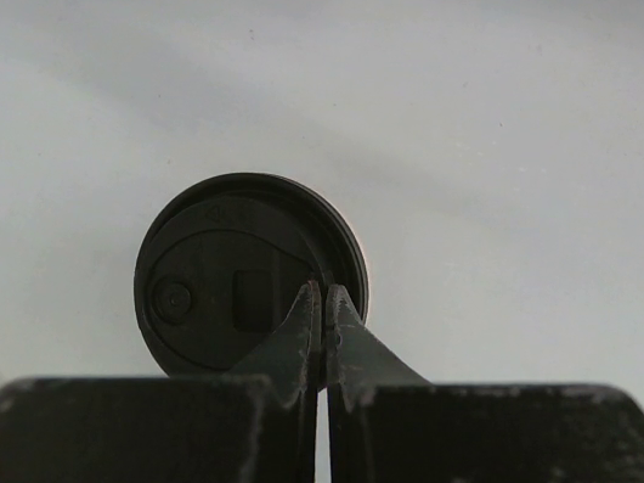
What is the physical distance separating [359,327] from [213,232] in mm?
76

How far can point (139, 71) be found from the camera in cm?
28.8

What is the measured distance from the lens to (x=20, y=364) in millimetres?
299

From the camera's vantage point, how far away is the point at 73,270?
0.29 metres

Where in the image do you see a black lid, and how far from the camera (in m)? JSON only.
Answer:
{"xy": [229, 281], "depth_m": 0.163}

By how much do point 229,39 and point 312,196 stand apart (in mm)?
160

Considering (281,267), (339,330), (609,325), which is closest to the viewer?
(339,330)

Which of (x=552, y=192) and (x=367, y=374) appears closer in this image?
(x=367, y=374)

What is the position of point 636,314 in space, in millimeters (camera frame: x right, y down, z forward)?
(164, 38, 243)

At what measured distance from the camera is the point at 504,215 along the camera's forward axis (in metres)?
0.25

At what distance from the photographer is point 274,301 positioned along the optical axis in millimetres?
160

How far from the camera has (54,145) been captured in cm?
29.6

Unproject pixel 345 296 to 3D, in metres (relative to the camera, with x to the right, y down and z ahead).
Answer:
(0.007, 0.016, 0.136)

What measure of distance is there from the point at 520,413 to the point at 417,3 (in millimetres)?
274

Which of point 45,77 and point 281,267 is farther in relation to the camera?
point 45,77

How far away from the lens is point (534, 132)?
0.25 metres

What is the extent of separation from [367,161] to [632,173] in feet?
0.46

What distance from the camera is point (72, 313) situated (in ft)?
0.96
